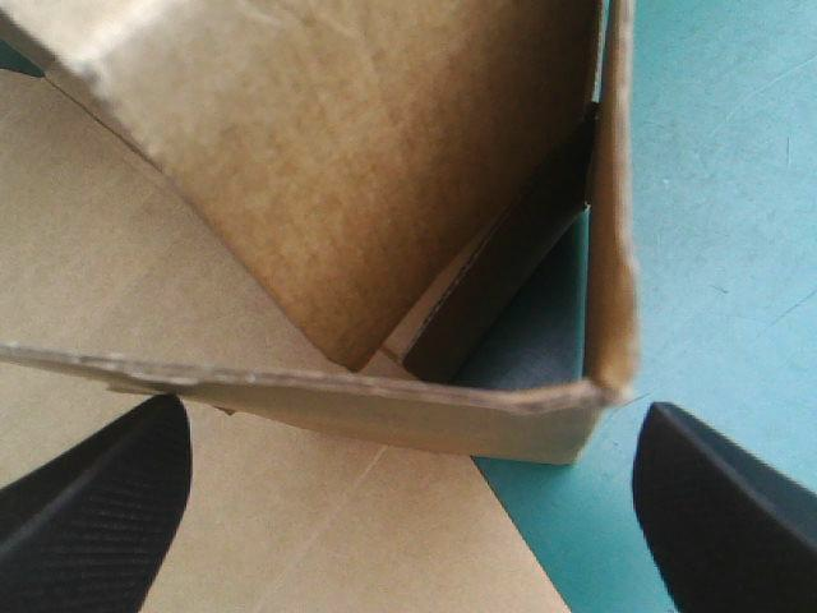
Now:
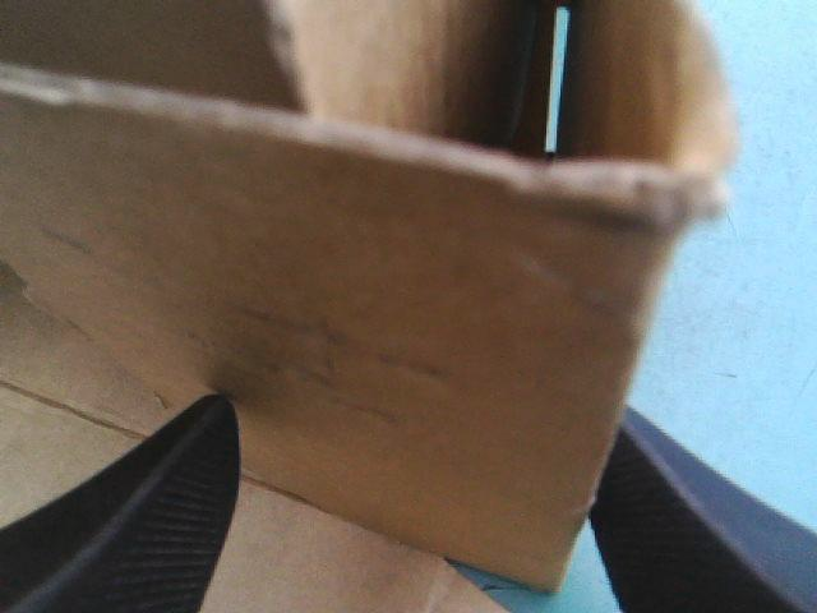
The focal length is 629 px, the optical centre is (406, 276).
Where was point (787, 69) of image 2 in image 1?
out of view
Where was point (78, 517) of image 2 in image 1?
on the gripper
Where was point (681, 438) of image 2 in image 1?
[656, 330]
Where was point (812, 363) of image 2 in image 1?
[800, 298]
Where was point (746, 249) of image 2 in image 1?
[790, 183]
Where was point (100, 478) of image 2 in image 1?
on the gripper
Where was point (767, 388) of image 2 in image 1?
[749, 309]
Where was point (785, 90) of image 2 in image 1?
out of view
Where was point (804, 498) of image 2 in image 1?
[739, 401]
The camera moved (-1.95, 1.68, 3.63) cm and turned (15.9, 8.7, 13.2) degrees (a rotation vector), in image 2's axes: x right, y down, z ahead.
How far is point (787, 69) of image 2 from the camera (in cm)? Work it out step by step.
In image 1: out of view, so can't triangulate
Depth ≈ 27.9 cm
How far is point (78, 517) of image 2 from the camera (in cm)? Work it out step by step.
In image 1: it moves with the camera, so can't triangulate
Depth ≈ 7.7 cm
